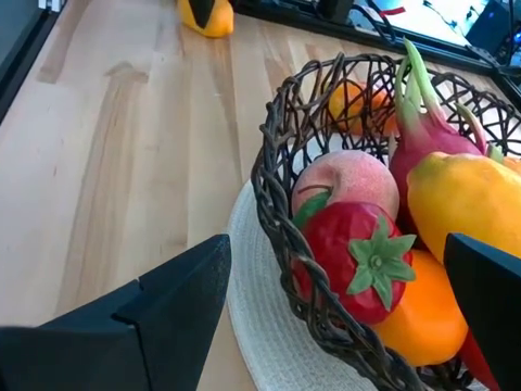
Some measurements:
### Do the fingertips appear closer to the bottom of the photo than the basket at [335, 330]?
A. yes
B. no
B.

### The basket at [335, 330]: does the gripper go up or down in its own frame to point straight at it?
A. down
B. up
A.

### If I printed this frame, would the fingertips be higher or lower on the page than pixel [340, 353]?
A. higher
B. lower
A.

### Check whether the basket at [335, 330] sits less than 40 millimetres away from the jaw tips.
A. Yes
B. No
B.

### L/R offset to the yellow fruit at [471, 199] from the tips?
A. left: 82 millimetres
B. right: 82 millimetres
B.

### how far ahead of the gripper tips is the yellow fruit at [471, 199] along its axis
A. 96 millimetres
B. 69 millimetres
A.

